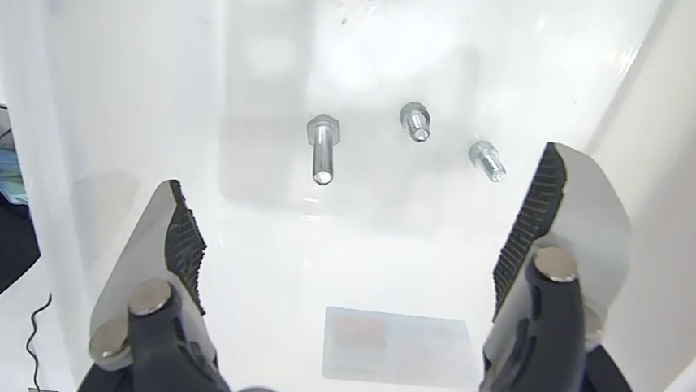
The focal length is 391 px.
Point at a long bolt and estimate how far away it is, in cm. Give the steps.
Pixel: (323, 148)
Edges: (323, 114), (323, 185)
Span in pixels = 185 - 114 = 71 px
Physical span ≈ 3.1 cm
Depth = focal length · physical span / span in pixels = 391 · 3.1 / 71 = 17.1 cm
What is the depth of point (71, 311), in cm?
8.6
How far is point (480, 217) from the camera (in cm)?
20.2
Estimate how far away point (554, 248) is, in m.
0.083
